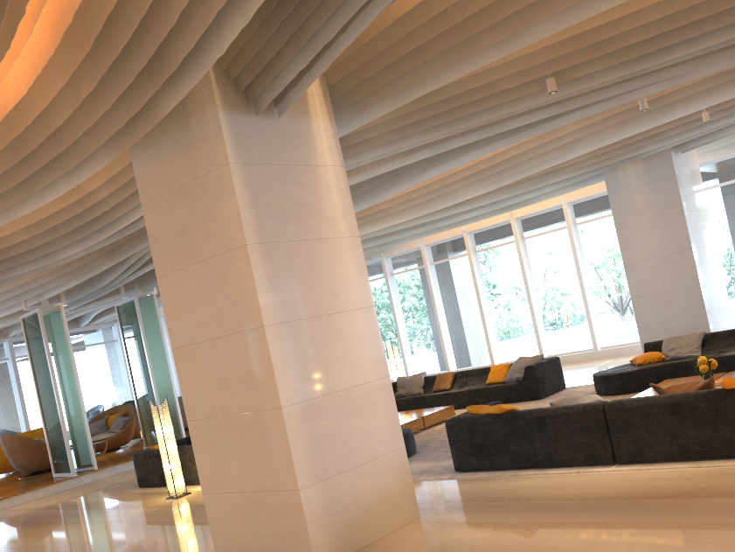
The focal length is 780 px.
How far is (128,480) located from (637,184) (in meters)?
10.3

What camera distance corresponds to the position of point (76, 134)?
21.0 feet

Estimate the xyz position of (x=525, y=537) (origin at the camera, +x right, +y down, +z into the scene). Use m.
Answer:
(1.12, 1.86, 5.39)

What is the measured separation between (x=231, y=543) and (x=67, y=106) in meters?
3.68

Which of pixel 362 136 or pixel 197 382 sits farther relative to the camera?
pixel 362 136

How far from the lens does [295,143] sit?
6478mm

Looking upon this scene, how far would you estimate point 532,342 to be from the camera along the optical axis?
58.7 feet

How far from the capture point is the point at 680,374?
1062 centimetres

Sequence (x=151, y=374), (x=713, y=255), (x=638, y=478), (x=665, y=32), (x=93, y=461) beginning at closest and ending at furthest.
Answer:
(x=638, y=478) → (x=665, y=32) → (x=713, y=255) → (x=93, y=461) → (x=151, y=374)

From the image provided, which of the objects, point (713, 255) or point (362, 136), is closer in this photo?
point (362, 136)

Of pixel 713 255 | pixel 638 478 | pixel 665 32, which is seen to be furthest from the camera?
pixel 713 255

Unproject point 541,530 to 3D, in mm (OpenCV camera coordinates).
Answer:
(1255, 1838, 5462)

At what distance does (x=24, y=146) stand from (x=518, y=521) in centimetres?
513

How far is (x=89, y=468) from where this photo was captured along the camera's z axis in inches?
591

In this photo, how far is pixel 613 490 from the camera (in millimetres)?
6073

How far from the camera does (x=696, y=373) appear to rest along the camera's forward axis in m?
10.5

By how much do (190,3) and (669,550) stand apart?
4339mm

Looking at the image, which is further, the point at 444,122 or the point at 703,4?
the point at 444,122

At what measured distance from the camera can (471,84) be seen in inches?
296

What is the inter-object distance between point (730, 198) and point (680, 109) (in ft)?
18.9

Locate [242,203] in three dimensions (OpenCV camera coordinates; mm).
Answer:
(-937, -543, 5945)

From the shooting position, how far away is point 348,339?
6.45 meters

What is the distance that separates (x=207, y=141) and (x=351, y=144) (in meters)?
2.65
